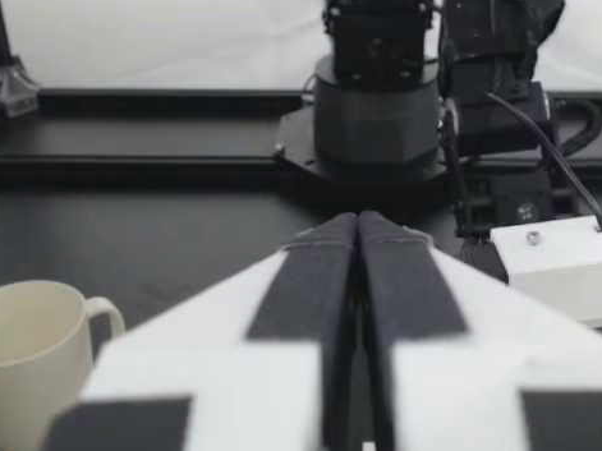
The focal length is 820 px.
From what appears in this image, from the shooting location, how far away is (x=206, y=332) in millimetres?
73

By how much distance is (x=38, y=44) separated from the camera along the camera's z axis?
932mm

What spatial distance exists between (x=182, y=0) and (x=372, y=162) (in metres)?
0.332

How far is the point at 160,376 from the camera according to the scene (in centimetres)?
6.4

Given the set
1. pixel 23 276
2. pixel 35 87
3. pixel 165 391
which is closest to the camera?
pixel 165 391

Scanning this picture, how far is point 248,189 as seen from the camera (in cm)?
74.8

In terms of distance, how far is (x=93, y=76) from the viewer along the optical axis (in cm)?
96.0

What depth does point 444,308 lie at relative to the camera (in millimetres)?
78

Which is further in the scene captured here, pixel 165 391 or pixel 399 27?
pixel 399 27

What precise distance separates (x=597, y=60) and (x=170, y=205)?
0.515m

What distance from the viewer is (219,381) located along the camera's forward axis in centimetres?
6.3

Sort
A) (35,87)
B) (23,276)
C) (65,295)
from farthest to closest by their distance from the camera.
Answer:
1. (35,87)
2. (23,276)
3. (65,295)

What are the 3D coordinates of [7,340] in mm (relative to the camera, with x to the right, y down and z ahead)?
(-174, 68, 503)

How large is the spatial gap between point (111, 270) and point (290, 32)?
39.8 cm

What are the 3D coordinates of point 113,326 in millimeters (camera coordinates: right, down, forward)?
(-116, 63, 520)

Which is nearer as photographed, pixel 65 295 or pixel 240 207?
pixel 65 295

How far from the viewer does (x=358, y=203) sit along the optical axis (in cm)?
71.1

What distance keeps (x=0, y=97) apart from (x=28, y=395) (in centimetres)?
50.2

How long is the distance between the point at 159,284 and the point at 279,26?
406 mm

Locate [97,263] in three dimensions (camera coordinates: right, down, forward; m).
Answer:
(-0.158, 0.030, 0.653)

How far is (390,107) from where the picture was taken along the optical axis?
0.693 m

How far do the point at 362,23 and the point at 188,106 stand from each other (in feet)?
1.021

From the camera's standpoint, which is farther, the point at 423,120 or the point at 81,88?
the point at 81,88
